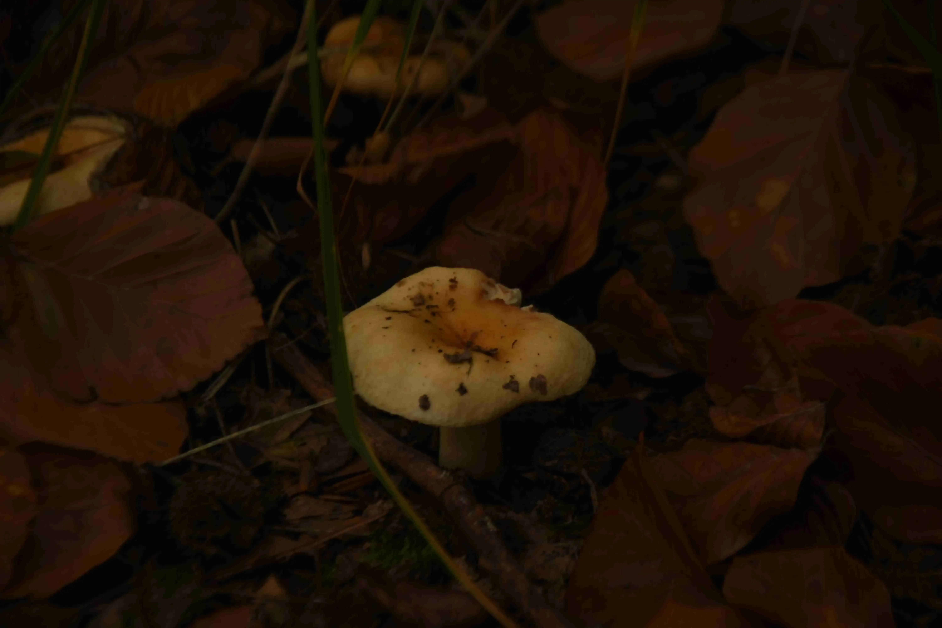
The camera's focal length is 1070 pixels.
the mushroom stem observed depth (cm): 24.2
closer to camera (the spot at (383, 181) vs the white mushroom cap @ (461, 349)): white mushroom cap @ (461, 349)
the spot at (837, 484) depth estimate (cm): 22.1
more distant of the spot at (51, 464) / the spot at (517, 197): spot at (517, 197)
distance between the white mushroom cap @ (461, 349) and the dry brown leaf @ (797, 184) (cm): 8.6
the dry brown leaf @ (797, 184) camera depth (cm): 24.3
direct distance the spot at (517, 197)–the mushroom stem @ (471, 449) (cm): 7.0
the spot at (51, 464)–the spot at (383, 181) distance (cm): 10.1
